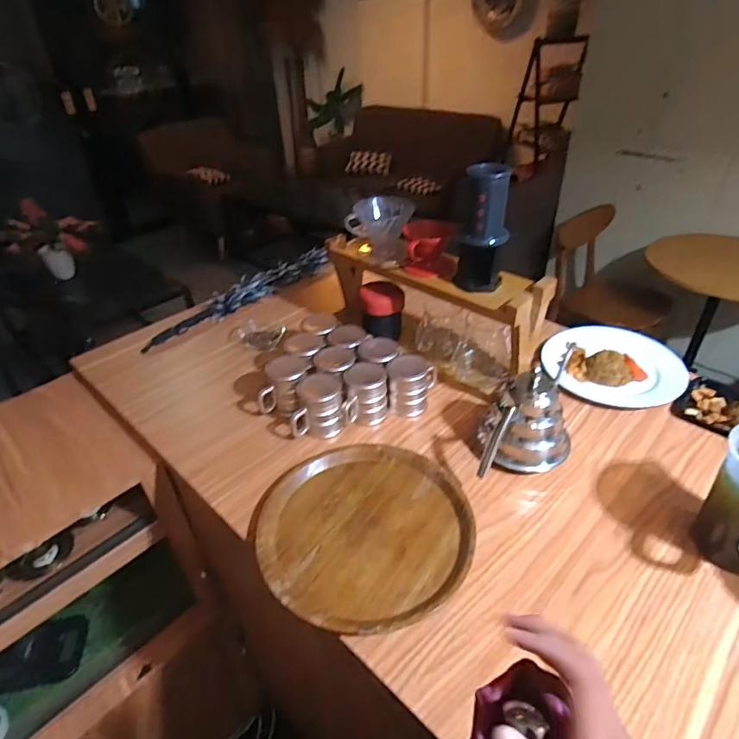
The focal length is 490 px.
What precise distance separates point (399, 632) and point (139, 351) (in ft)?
2.596

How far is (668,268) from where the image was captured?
202.2cm

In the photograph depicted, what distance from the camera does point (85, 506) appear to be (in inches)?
31.19

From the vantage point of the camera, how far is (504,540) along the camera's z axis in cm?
66.7

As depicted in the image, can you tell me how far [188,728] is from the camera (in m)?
1.238

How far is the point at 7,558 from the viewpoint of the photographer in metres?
0.712

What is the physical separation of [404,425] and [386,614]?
337mm

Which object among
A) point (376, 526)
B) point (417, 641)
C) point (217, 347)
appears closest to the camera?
point (417, 641)

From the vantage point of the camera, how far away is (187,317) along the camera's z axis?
1.136 m

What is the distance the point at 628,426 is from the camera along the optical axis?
0.827 m

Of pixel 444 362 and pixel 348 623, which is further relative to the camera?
pixel 444 362

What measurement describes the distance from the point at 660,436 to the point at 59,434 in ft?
3.459

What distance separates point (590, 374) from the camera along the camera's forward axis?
916mm

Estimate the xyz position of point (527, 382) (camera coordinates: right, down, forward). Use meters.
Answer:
(0.233, 0.018, 0.724)

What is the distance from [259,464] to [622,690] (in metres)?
0.556

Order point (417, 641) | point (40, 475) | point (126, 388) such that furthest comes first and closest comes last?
1. point (126, 388)
2. point (40, 475)
3. point (417, 641)

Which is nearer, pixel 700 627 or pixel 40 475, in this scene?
pixel 700 627

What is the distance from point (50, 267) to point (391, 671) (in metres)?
2.431

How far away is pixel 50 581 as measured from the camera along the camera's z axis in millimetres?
866

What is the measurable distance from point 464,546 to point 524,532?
97 millimetres

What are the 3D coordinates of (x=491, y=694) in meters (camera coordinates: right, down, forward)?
(0.088, 0.235, 0.354)

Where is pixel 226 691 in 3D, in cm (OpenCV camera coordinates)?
(-36.4, 82.2, 124.9)

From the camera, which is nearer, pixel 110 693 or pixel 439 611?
pixel 439 611
